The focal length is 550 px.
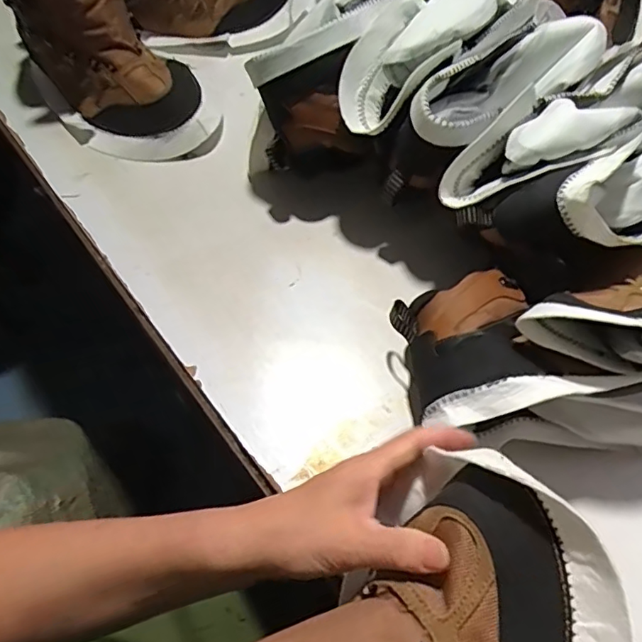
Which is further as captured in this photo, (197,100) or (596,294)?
(197,100)

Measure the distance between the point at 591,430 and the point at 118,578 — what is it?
0.346m

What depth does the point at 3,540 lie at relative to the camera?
1.148 feet

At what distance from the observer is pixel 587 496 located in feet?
1.384

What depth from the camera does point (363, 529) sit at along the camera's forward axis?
0.287 metres

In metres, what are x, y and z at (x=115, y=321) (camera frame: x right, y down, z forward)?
(-0.481, 0.001, 1.305)

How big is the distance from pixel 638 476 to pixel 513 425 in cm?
10.9

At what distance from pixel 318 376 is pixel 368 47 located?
1.000 feet

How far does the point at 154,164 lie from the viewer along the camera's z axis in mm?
627

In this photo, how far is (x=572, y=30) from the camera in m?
0.497

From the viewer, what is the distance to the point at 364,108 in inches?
19.80

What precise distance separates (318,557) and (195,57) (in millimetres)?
664

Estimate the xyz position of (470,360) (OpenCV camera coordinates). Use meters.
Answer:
(0.106, 0.028, 0.383)

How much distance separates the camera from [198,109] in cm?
60.8

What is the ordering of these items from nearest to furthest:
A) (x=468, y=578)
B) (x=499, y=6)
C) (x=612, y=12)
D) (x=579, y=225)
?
(x=468, y=578) → (x=579, y=225) → (x=499, y=6) → (x=612, y=12)

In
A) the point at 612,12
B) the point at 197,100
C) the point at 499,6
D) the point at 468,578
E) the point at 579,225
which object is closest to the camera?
the point at 468,578

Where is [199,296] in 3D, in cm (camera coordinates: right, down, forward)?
(-12.1, -2.4, 55.0)

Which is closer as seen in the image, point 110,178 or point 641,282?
point 641,282

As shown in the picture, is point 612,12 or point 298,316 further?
point 612,12

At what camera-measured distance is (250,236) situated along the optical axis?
1.864 ft

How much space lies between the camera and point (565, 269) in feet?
1.764

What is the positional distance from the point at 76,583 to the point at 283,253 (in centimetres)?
33.9

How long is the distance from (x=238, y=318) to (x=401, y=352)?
0.528 ft
